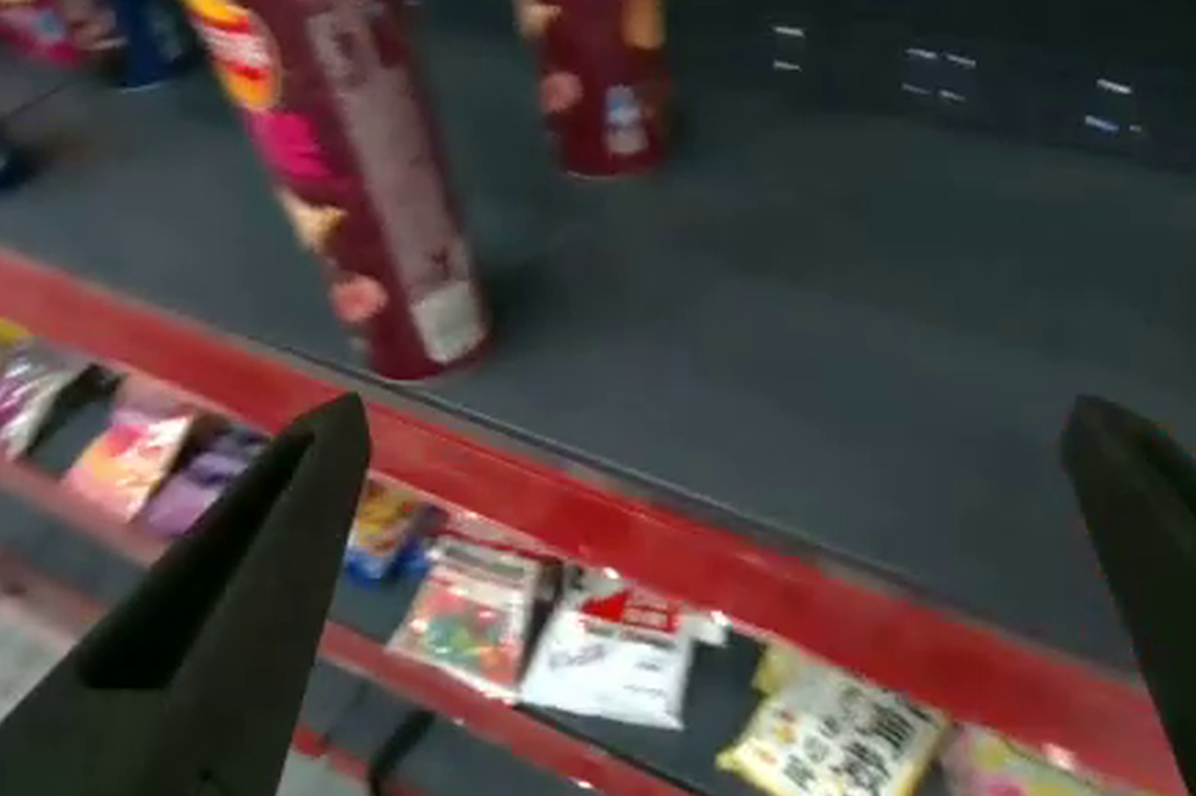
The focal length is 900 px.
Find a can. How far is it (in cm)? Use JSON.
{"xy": [299, 20], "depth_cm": 28.0}
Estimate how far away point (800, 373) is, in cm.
39.1
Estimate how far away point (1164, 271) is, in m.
0.414
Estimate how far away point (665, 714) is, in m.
0.732
